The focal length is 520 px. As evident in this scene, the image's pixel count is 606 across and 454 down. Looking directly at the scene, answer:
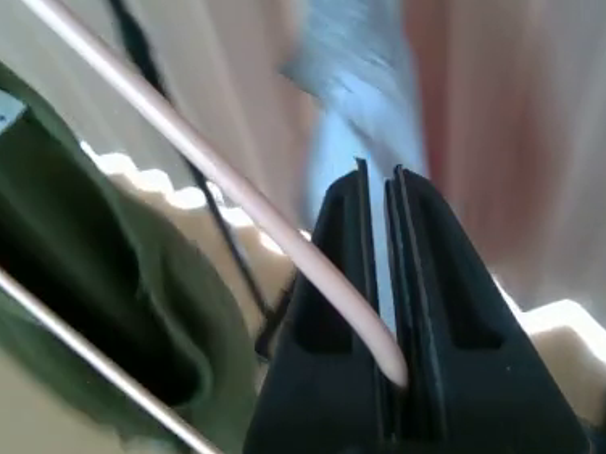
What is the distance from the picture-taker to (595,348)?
1040mm

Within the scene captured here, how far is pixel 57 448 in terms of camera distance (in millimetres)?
1210

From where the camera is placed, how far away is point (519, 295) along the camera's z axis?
1.099 metres

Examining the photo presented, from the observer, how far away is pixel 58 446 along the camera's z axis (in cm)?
121.1
